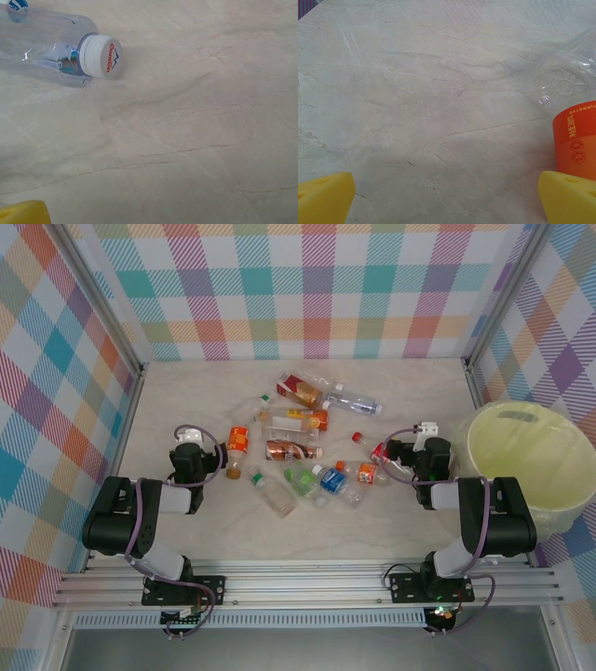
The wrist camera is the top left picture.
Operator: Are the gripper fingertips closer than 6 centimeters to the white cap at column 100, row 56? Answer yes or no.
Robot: no
